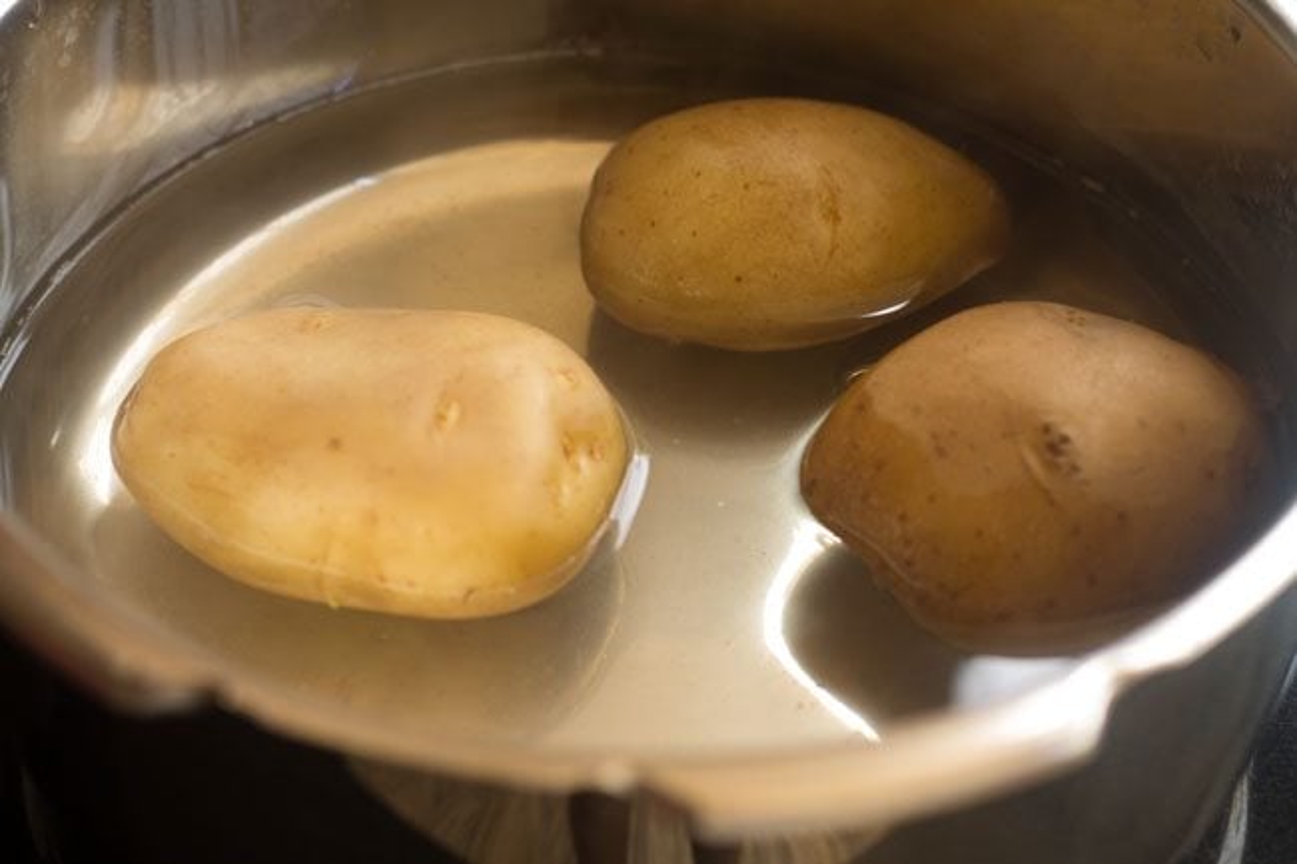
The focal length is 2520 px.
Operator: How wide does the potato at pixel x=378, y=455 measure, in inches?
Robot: 2.1 inches
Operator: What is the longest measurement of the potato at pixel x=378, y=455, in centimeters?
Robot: 9.3 centimeters
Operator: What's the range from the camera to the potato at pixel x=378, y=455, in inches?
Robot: 17.9 inches
